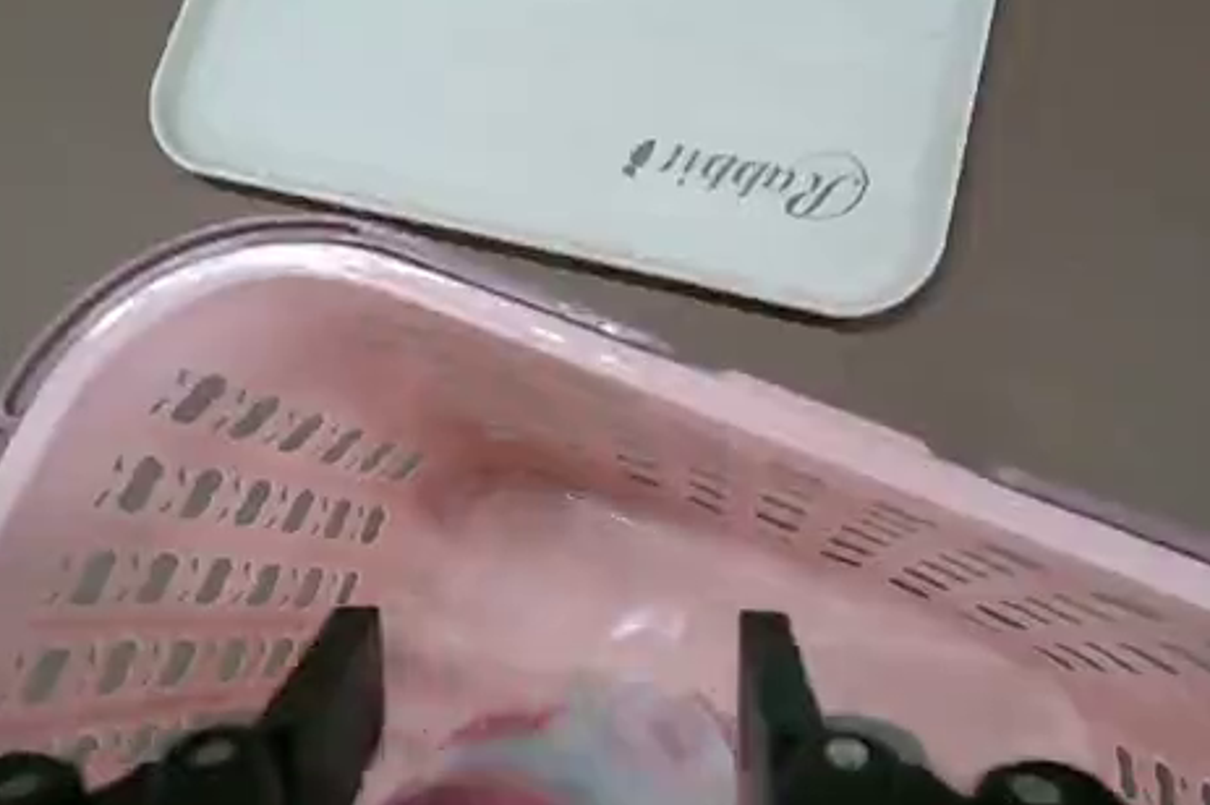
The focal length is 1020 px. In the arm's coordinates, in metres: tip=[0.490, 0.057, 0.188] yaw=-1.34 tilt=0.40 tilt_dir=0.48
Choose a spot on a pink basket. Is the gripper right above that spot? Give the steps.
Pink basket: pixel (288, 422)
Going straight down, the gripper lands at: (660, 625)
Gap right in the image ≈ -0.085 m
Gap up in the image ≈ 0.052 m
Image right, in the arm's axes = (cos(yaw), sin(yaw)) = (cos(-1.34), sin(-1.34)) = (0.229, -0.973)
Image up, in the arm's axes = (-sin(yaw), cos(yaw)) = (0.973, 0.229)
Move = gap right * image right + gap up * image up = -0.085 * (0.229, -0.973) + 0.052 * (0.973, 0.229) = (0.031, 0.095) m
New position = tip + move = (0.490, 0.057) + (0.031, 0.095) = (0.521, 0.152) m
Length of the move = sqrt(0.031^2 + 0.095^2) = 0.100 m
Lined up (within 0.02 m)? 0.100 >= 0.02, so no
